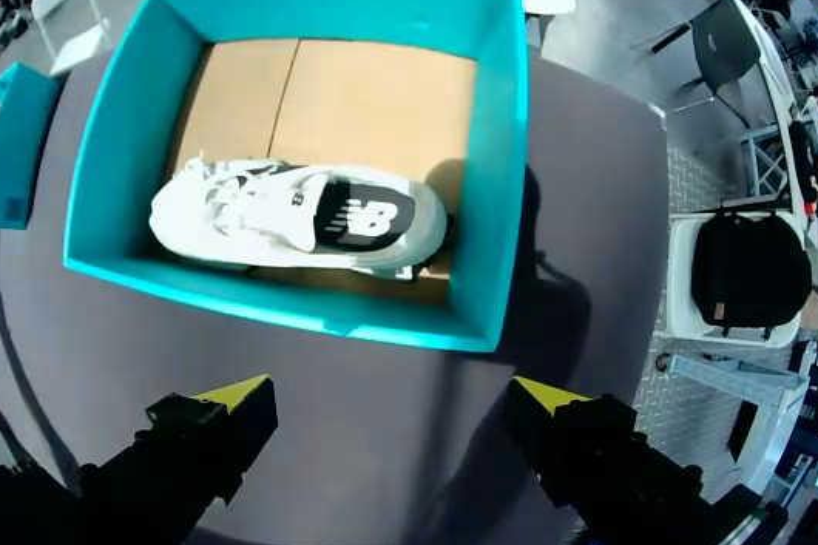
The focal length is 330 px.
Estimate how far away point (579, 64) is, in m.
1.12
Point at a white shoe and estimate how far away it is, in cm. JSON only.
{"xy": [294, 216], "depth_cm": 21.2}
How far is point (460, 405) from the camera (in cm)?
33.6
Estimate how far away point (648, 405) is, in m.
1.15
